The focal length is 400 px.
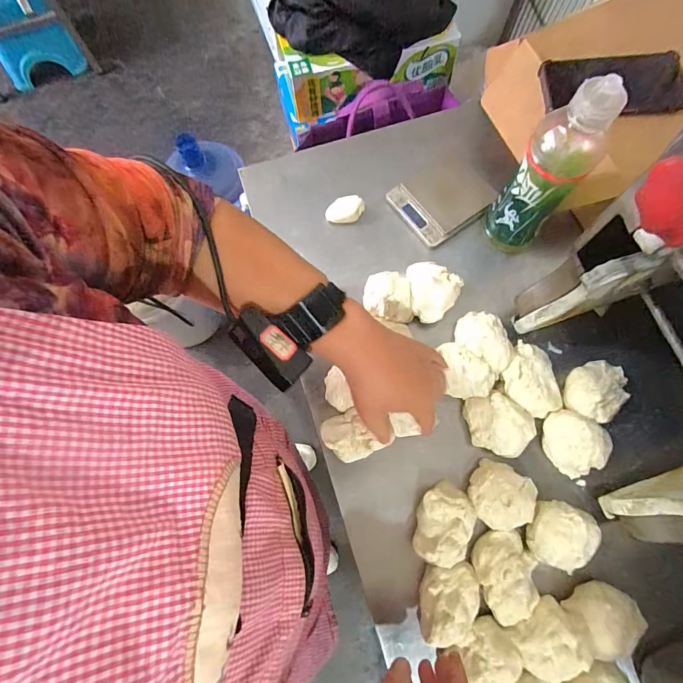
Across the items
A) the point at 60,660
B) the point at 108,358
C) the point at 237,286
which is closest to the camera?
the point at 60,660

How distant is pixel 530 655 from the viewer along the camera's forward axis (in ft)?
1.284

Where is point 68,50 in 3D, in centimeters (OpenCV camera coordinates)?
(-101.8, -108.4, 147.4)

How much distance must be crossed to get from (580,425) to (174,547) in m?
0.426

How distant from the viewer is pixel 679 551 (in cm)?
51.4

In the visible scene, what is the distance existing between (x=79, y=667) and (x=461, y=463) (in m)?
0.403

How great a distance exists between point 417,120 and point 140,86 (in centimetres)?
155.4

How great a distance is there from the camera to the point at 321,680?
1.049 m

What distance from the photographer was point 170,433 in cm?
21.3

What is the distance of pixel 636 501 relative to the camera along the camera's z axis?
39.8cm

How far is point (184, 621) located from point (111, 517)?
0.189 ft

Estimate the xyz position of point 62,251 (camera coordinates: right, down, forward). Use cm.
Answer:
(-15.3, -4.9, 21.7)

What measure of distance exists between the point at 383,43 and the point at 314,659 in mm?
1028

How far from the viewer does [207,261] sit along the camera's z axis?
12.44 inches

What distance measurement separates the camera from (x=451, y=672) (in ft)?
1.090

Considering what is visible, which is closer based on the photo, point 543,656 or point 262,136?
point 543,656

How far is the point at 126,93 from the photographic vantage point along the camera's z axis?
5.407 feet

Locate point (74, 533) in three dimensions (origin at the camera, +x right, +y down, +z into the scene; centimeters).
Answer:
(-10.8, 7.8, 16.0)

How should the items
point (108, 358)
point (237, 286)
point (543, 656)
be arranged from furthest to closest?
point (543, 656), point (237, 286), point (108, 358)

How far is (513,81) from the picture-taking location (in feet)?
1.670

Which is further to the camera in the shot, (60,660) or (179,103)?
(179,103)

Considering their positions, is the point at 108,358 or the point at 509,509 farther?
the point at 509,509

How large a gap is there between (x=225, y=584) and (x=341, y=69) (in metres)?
0.895
